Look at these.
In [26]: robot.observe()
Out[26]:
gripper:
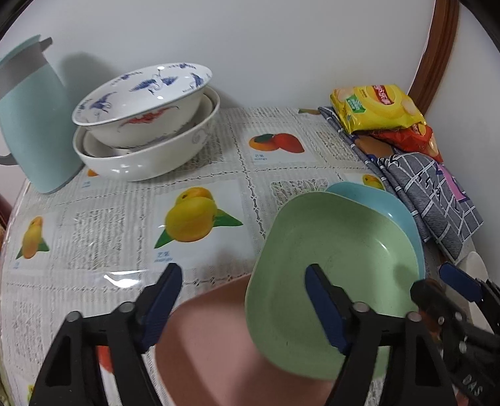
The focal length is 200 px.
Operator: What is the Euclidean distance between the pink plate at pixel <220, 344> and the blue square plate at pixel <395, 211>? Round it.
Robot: Roughly 0.25 meters.
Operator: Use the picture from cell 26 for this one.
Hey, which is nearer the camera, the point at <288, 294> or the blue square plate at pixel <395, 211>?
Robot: The point at <288, 294>, it seems.
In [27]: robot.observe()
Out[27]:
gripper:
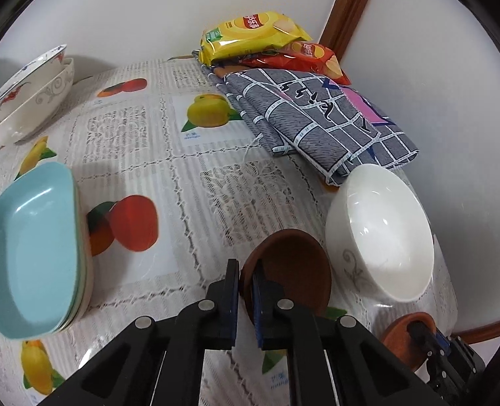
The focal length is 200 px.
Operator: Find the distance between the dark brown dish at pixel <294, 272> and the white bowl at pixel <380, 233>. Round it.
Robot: Estimated: 0.12 meters.
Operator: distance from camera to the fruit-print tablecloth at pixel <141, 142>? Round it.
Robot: The camera is 0.19 meters from the fruit-print tablecloth at pixel <141, 142>.
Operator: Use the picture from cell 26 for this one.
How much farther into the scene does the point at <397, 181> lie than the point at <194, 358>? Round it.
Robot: The point at <397, 181> is 0.12 meters farther back.
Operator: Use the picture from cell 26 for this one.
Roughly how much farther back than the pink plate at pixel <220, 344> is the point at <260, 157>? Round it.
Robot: 0.13 meters.
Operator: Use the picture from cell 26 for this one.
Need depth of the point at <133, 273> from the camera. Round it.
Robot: Roughly 0.16 meters from the viewpoint.
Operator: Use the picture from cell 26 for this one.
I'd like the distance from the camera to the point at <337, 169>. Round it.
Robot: 0.27 meters.
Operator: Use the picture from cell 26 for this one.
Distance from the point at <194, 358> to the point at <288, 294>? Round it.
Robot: About 0.09 meters apart.
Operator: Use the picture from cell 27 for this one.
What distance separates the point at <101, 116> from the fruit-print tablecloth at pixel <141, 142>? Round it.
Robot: Straight line: 0.09 meters.
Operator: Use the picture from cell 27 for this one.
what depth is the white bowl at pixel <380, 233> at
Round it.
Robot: Depth: 0.18 meters.
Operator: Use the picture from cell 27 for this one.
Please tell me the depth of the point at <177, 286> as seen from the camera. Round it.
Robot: I'd estimate 0.13 meters.
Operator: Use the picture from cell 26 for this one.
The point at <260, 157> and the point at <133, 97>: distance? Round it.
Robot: Estimated: 0.22 meters.
